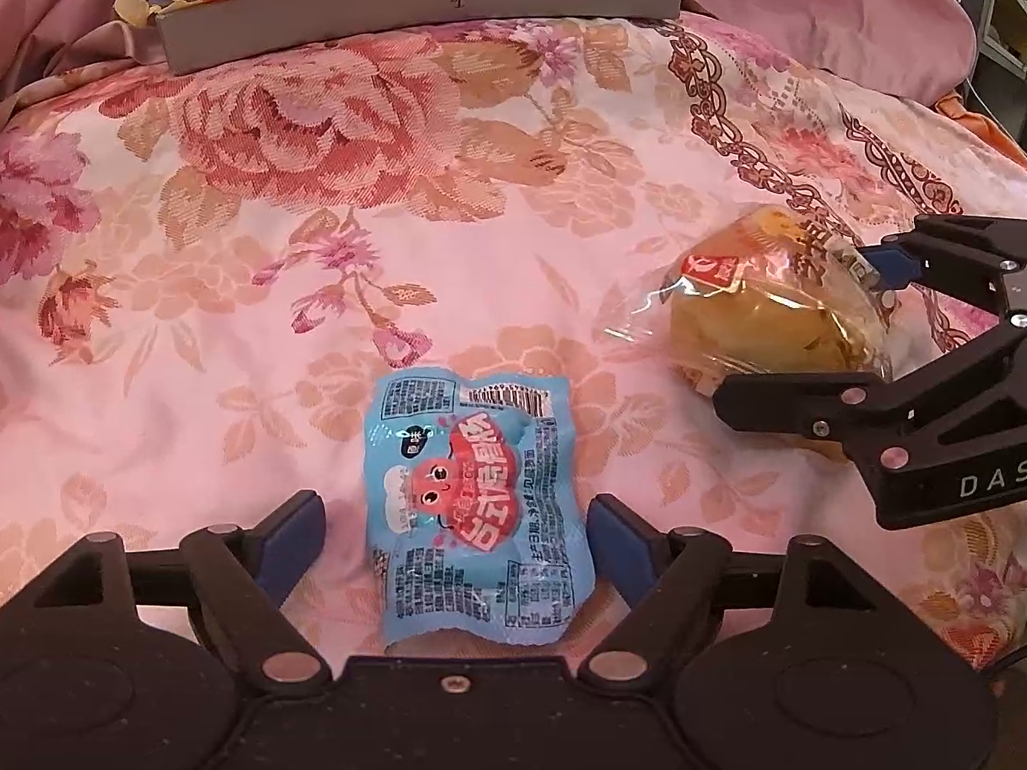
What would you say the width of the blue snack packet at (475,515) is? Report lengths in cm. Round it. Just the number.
6
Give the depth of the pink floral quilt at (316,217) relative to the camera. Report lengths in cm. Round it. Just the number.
24
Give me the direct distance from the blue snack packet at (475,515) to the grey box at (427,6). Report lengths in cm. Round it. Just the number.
27
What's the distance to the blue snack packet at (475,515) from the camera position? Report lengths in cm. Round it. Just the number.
14
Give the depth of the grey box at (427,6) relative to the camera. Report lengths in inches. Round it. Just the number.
10
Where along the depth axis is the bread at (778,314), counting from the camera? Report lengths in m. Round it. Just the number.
0.14
